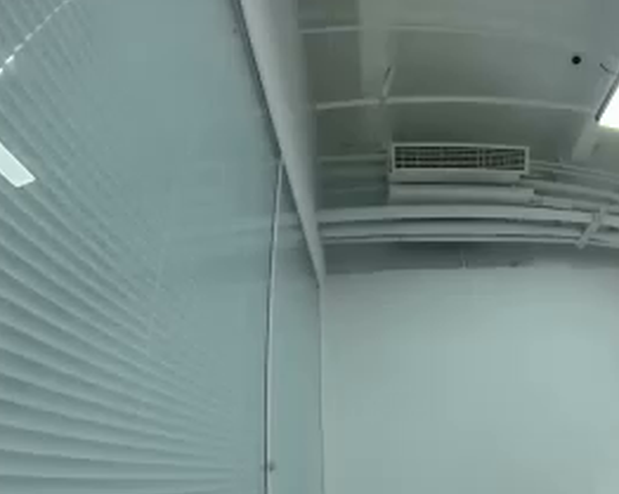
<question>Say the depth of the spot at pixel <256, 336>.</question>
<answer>3.4 ft.</answer>
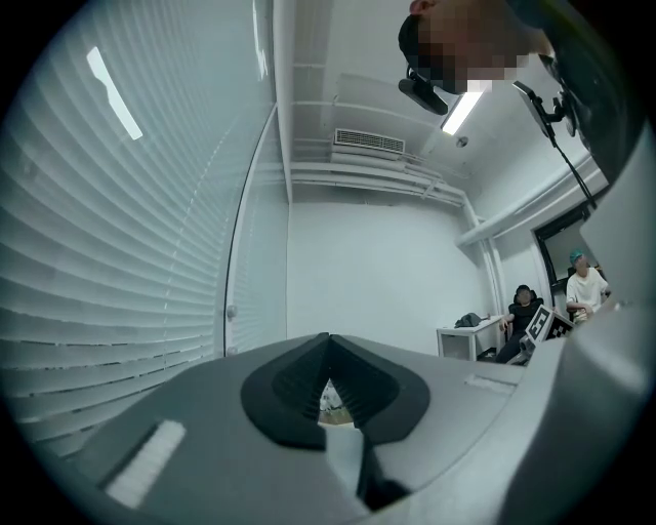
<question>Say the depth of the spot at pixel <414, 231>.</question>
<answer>7.5 ft.</answer>
